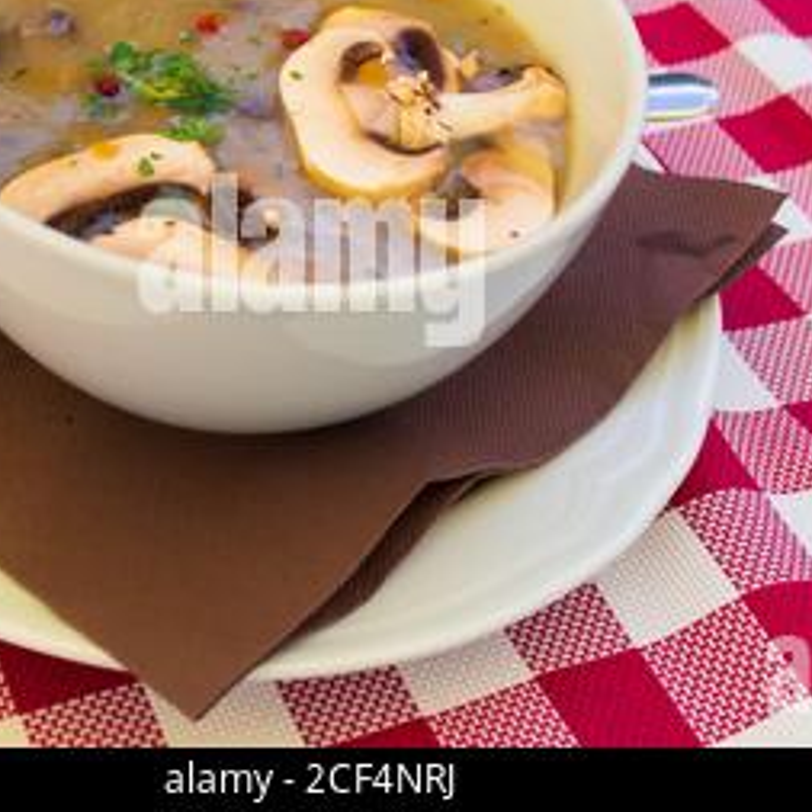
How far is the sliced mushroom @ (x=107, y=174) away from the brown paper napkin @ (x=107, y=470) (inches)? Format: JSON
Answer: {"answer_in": 2.1}
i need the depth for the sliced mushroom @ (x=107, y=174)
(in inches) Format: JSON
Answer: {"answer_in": 18.5}
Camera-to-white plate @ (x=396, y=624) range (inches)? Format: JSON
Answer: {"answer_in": 17.2}
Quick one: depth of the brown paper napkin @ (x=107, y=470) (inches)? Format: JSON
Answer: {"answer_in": 18.0}
